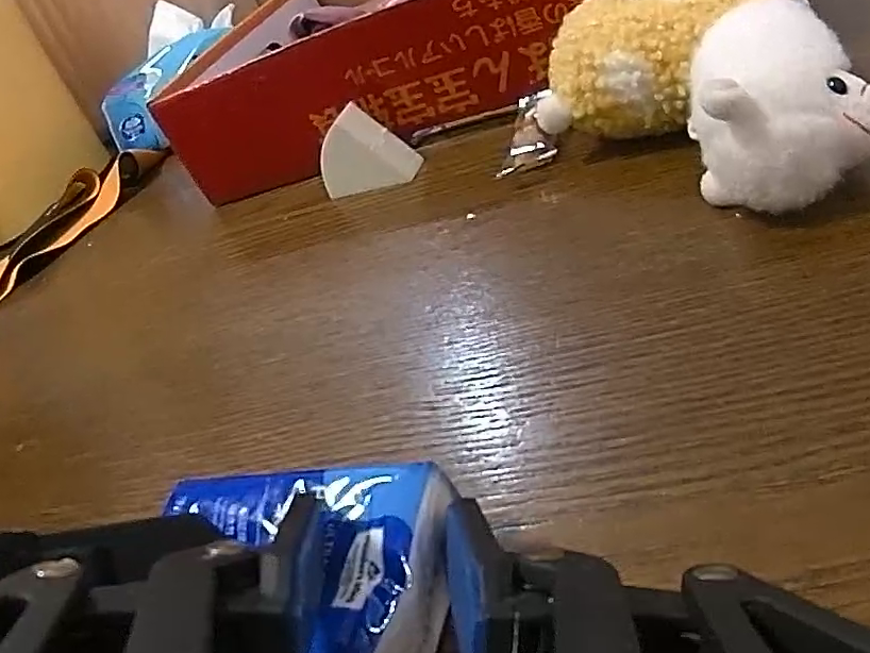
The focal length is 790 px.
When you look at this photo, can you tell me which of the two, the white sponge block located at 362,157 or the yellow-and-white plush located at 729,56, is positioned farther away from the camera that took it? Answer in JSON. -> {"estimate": "white sponge block"}
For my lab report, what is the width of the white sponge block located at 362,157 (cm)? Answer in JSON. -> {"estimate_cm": 3.7}
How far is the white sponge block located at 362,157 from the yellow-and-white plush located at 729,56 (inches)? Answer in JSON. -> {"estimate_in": 7.1}
